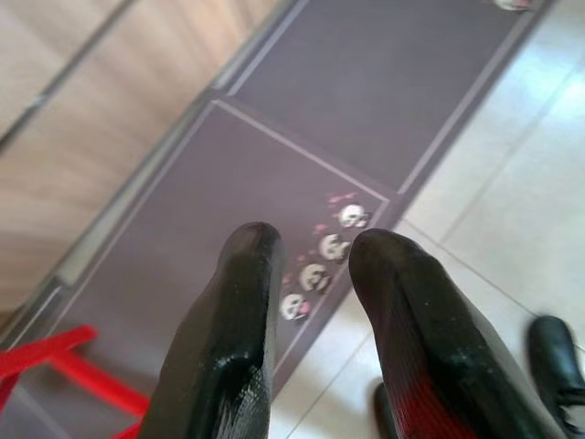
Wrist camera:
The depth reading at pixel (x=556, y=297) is 62 cm.
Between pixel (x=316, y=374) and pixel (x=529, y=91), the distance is 66 cm.
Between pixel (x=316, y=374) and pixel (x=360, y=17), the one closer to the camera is pixel (x=316, y=374).
